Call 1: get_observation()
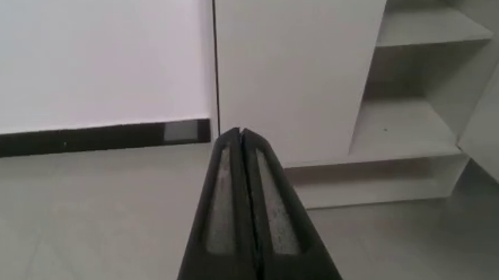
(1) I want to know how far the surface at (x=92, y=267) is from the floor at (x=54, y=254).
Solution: 6.9 cm
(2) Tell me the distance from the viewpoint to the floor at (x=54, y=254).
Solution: 54.3 cm
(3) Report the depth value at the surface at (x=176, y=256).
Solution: 56.1 cm
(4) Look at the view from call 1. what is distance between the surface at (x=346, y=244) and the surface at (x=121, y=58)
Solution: 49.1 cm
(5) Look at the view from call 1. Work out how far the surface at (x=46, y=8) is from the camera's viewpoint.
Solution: 56.2 cm
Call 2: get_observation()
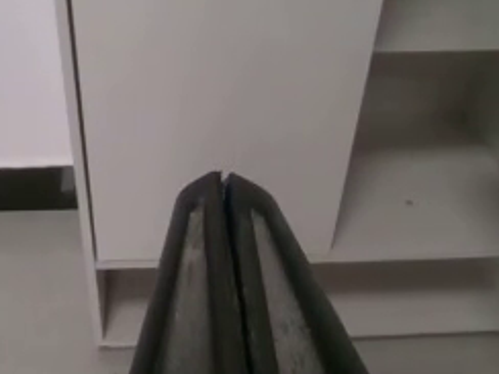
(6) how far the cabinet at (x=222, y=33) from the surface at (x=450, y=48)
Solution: 18.6 cm
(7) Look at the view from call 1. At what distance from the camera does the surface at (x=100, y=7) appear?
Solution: 57.6 cm
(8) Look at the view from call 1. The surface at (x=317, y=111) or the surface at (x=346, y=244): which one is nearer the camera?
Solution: the surface at (x=317, y=111)
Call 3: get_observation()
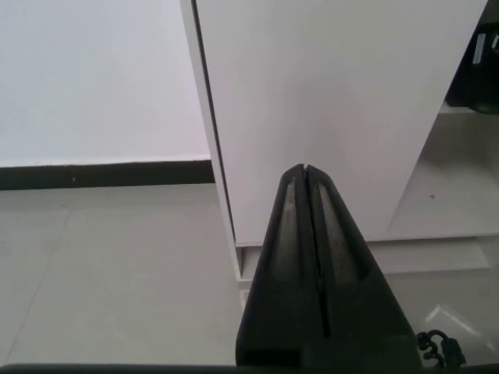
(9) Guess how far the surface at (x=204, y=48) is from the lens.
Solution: 23.4 cm
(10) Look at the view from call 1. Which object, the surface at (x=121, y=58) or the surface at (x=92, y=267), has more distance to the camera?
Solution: the surface at (x=121, y=58)
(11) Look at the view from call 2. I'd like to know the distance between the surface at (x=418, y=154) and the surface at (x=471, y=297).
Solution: 15.2 cm
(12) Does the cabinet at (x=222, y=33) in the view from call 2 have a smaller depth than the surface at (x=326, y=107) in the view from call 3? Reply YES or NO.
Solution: NO
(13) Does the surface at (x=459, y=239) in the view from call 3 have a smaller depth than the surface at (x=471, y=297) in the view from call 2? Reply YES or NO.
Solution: YES
